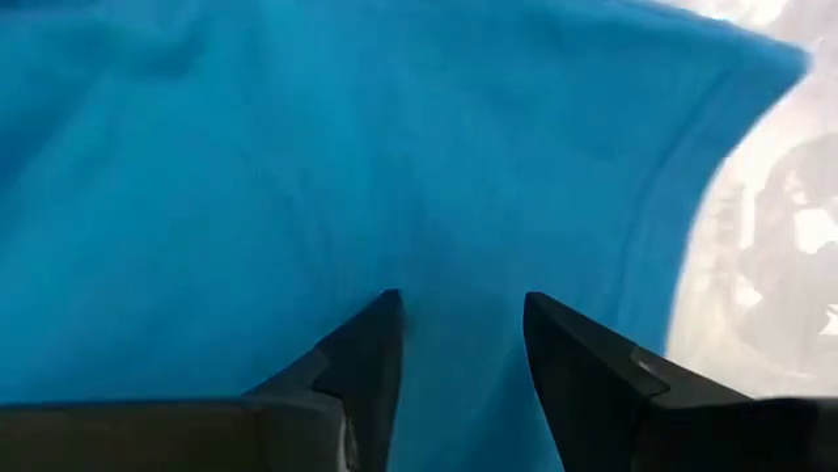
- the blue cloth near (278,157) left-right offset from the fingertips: Left 5.0 cm.
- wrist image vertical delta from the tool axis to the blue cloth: Up 3.7 cm.
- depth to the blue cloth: 11.8 cm.
